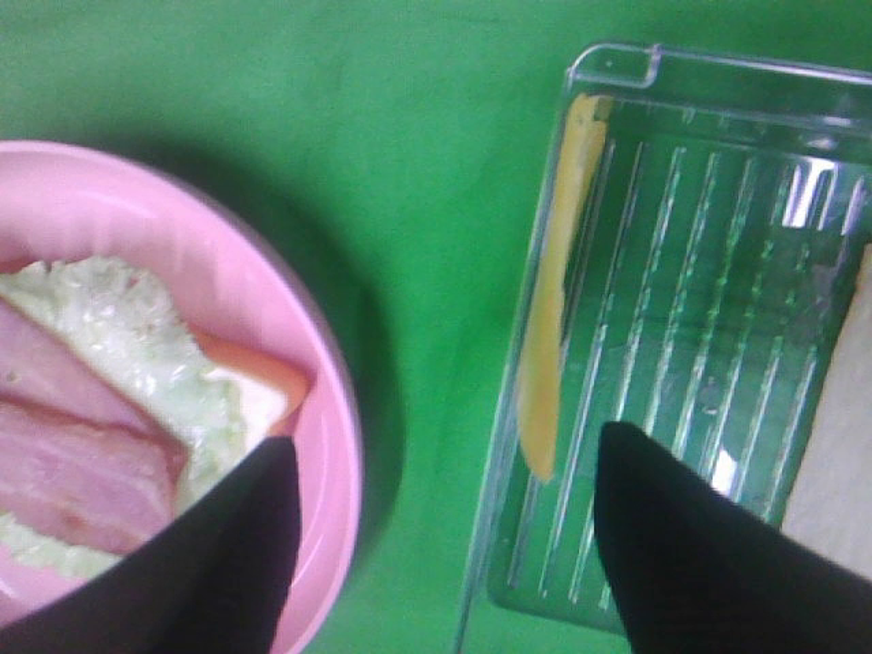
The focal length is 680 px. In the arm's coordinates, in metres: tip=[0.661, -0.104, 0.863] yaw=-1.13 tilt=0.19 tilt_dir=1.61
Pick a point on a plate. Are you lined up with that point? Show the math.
Plate: pixel (74, 203)
Spot straight below the gripper: (489, 297)
Gap right in the picture: about -0.143 m
Gap up in the picture: about 0.027 m
Picture right, in the arm's axes = (cos(yaw), sin(yaw)) = (cos(-1.13), sin(-1.13)) = (0.427, -0.904)
Picture up, in the arm's axes = (-sin(yaw), cos(yaw)) = (0.904, 0.427)
Move = gap right * picture right + gap up * picture up = -0.143 * (0.427, -0.904) + 0.027 * (0.904, 0.427) = (-0.037, 0.141) m
New position = tip + move = (0.661, -0.104) + (-0.037, 0.141) = (0.624, 0.037) m
Length of the move = sqrt((-0.037)^2 + 0.141^2) = 0.146 m
Lined up (within 0.02 m)? 0.146 >= 0.02, so no
